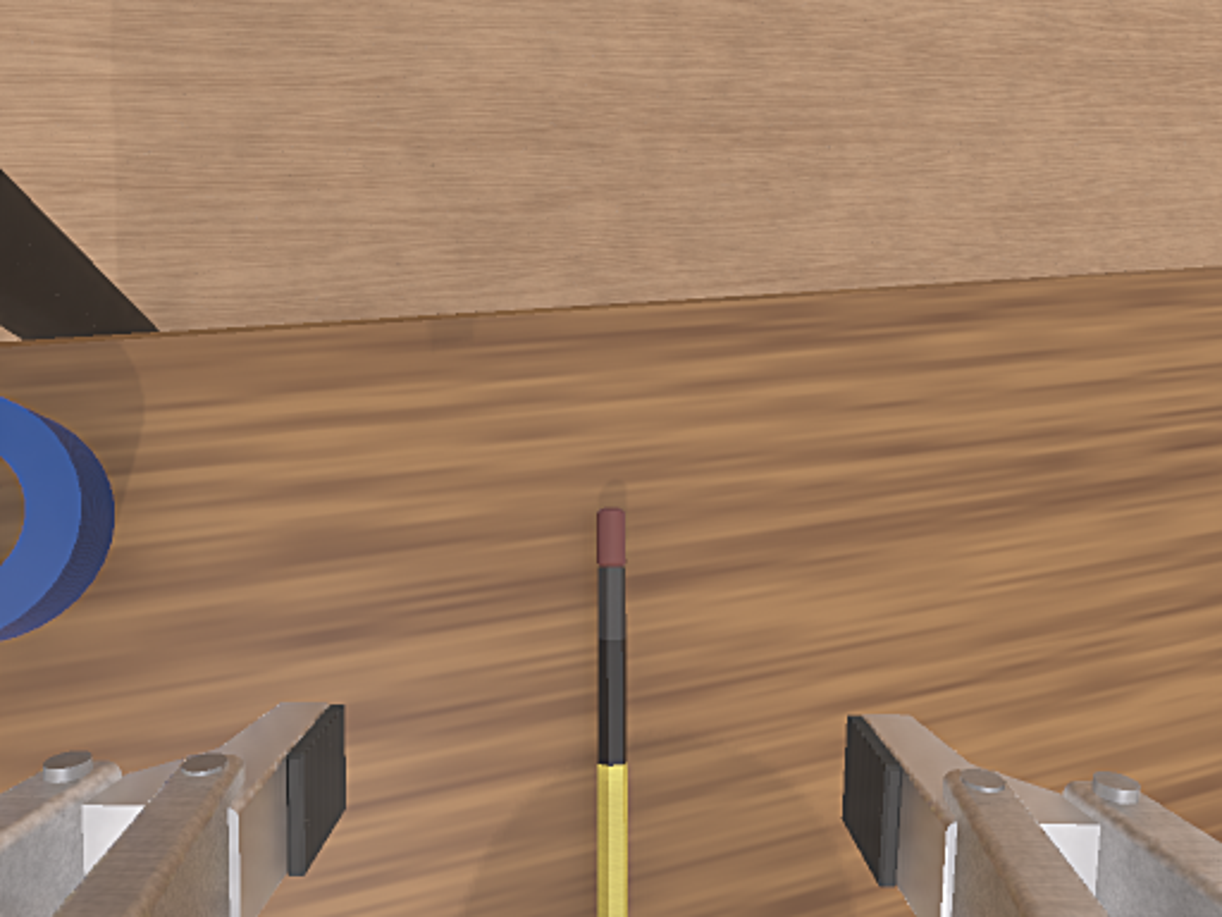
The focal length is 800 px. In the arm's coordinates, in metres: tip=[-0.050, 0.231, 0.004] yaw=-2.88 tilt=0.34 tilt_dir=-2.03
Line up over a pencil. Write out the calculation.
Pencil: pixel (612, 712)
Going straight down, the gripper lands at: (521, 691)
Offset right in the picture ~ 0.021 m
Offset up in the picture ~ -0.003 m
Picture right, in the arm's axes = (cos(yaw), sin(yaw)) = (cos(-2.88), sin(-2.88)) = (-0.966, -0.259)
Picture up, in the arm's axes = (-sin(yaw), cos(yaw)) = (0.259, -0.966)
Move = offset right * picture right + offset up * picture up = 0.021 * (-0.966, -0.259) + (-0.003) * (0.259, -0.966) = (-0.021, -0.003) m
Target = tip + move = (-0.050, 0.231) + (-0.021, -0.003) = (-0.071, 0.228) m
Length of the move = sqrt((-0.021)**2 + (-0.003)**2) = 0.021 m
Already lined up (within 0.02 m)? 0.021 >= 0.02, so no
